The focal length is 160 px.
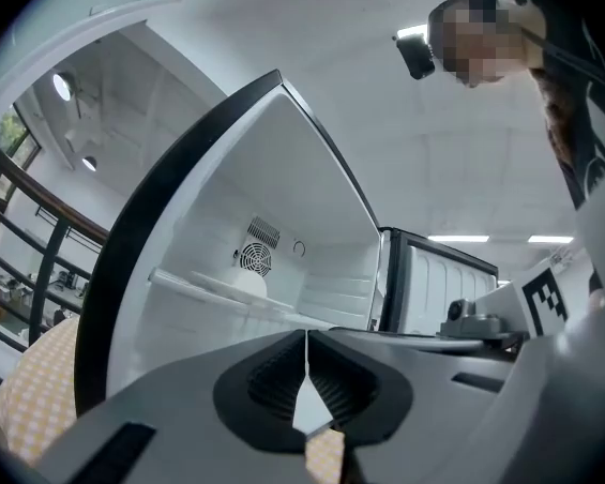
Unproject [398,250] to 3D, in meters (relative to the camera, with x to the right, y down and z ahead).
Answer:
(0.224, 0.016, 0.344)

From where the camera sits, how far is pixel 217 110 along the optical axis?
0.102m

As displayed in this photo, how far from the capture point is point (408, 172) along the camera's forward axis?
2.273 metres

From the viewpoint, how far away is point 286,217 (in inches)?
15.98

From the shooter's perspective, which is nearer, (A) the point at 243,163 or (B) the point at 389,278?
(A) the point at 243,163

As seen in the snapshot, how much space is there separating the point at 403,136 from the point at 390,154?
33.8 centimetres

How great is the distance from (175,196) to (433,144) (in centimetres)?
285.8

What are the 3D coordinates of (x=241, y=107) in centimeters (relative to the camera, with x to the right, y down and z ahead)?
(-5.3, -12.0, 11.7)

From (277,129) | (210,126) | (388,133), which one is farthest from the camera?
(388,133)

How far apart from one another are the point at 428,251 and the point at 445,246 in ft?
0.208

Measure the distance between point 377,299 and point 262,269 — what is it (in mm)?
270

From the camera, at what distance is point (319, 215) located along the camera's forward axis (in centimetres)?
37.0

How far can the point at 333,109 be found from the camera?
70.24 inches

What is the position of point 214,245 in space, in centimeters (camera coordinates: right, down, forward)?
(-16.9, 0.6, 28.9)

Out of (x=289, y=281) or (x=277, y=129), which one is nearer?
(x=277, y=129)

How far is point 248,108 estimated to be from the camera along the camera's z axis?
0.401 ft

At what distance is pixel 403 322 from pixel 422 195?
123.33 inches

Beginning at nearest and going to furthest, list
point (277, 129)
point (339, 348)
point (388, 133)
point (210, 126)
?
point (339, 348) → point (210, 126) → point (277, 129) → point (388, 133)

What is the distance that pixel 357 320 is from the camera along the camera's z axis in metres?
0.319

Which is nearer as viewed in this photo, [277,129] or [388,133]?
[277,129]

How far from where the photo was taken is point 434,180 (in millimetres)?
2185

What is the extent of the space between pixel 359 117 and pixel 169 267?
2.512 meters

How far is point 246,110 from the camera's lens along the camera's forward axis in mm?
121
